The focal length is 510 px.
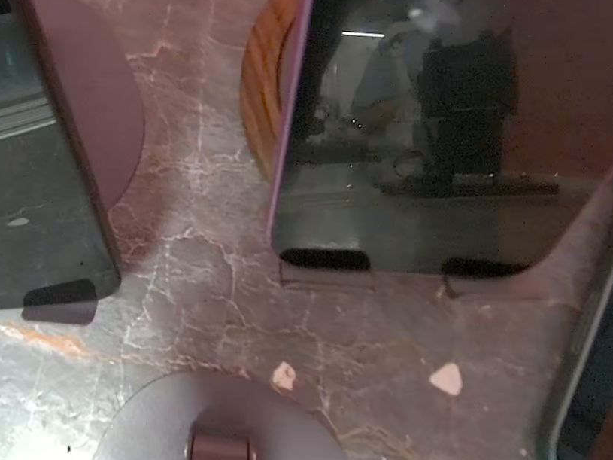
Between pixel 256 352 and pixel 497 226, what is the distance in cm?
7.4

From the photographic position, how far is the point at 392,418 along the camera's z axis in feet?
0.538

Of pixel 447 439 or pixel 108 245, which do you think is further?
pixel 447 439

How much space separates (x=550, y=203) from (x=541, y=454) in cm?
7.6

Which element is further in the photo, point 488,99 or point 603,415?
point 603,415

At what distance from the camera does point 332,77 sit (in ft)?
0.328

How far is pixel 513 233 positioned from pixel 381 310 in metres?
0.045

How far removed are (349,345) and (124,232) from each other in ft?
0.254

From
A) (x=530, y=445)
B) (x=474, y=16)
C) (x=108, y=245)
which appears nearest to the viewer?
(x=474, y=16)

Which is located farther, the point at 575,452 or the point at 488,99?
the point at 575,452

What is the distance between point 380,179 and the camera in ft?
0.395

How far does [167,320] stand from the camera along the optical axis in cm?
15.5

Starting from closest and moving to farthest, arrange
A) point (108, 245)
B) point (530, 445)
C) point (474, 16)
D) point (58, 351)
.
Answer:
point (474, 16) → point (108, 245) → point (58, 351) → point (530, 445)

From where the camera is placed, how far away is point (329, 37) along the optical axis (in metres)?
0.094

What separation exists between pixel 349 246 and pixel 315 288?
31 mm

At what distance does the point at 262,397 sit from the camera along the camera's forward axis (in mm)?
155

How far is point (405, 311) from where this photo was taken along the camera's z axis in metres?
0.168

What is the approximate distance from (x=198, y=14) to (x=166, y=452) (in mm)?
131

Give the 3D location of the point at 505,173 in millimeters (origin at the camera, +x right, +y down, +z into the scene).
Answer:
(41, -12, 123)

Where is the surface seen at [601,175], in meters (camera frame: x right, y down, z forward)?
(0.060, -0.011, 0.126)

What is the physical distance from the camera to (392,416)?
164 mm

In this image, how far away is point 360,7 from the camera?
91 mm

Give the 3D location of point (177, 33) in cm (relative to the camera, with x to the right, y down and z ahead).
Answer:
(-4.4, -6.2, 16.4)
